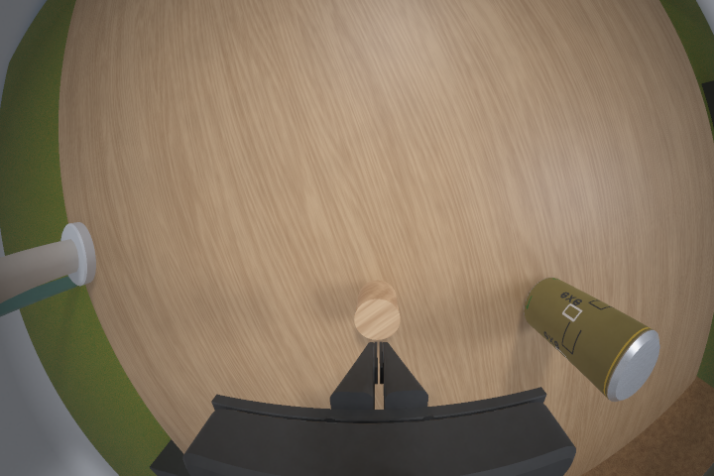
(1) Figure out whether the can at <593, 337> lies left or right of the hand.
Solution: Right, I think.
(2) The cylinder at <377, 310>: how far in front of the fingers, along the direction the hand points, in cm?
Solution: Around 4.5 centimetres forward.
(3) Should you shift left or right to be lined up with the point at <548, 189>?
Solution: Right, that's it.
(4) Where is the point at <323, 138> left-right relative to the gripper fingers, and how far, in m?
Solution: Roughly 0.044 metres left for the point at <323, 138>.
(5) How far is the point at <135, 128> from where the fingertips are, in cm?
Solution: Estimated at 33.5 centimetres.
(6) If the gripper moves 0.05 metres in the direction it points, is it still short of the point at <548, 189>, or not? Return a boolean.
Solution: True
